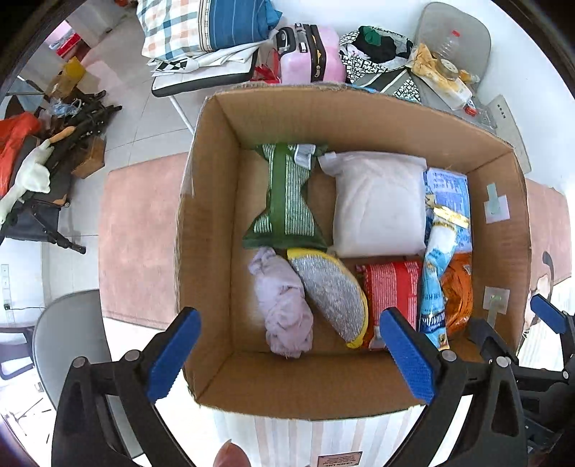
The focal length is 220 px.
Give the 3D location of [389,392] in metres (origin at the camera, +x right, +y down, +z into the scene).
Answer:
(0.084, 0.126, 0.140)

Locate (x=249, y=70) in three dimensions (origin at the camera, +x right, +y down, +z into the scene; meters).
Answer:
(-0.141, -0.600, 0.587)

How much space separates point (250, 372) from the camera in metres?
0.183

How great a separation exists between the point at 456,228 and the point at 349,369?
0.610 feet

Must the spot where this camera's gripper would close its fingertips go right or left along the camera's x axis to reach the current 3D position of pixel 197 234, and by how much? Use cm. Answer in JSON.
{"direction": "left", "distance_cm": 7.0}

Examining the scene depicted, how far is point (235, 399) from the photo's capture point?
13.7cm

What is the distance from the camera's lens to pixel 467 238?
0.640 ft

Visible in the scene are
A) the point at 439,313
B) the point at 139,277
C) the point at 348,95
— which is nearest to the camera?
the point at 348,95

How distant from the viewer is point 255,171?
242 millimetres

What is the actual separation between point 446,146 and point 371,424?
385mm

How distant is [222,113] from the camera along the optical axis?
169mm

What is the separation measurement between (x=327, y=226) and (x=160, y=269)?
0.216 metres

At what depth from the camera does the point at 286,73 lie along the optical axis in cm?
58.6

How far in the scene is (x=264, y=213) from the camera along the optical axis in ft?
0.666

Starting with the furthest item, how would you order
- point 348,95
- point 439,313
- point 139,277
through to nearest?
point 139,277 > point 439,313 > point 348,95

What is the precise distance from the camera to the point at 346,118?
176mm

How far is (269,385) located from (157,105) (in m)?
1.597

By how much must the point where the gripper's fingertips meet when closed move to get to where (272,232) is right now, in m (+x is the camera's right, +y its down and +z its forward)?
(-0.016, -0.045, 0.074)

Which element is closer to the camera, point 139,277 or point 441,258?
point 441,258

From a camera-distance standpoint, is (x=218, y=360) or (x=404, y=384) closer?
(x=404, y=384)

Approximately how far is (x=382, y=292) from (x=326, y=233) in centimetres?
8.7

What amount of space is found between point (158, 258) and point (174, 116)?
121.5 centimetres

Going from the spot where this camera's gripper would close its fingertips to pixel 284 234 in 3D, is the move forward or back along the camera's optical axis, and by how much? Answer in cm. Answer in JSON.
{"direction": "forward", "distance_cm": 7.4}

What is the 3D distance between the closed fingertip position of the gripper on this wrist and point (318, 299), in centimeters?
8.0

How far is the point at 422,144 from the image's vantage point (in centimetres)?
19.5

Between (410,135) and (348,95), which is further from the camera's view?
(410,135)

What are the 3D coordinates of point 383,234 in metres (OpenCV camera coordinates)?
(0.088, -0.008, 0.195)
